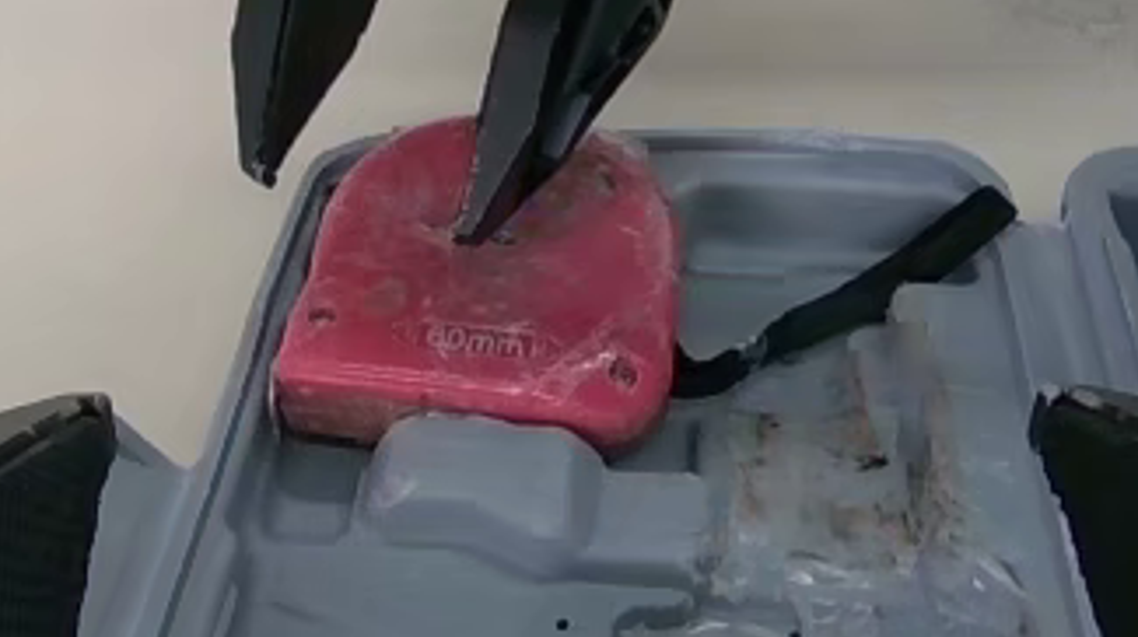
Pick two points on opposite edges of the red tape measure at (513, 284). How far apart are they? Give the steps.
Physical span ~ 5.7 cm
Opposite edges: (308, 278), (676, 289)
Span in the image = sqrt((676 - 308)**2 + (289 - 278)**2) = 368 px
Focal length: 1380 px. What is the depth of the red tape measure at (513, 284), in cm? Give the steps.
Depth = focal length * physical span / span in the image = 1380 * 5.7 / 368 = 21.4 cm
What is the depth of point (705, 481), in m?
0.200
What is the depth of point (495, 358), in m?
0.205
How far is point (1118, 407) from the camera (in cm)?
9.0
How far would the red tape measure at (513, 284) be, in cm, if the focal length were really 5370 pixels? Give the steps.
Depth = focal length * physical span / span in the image = 5370 * 5.7 / 368 = 83.2 cm
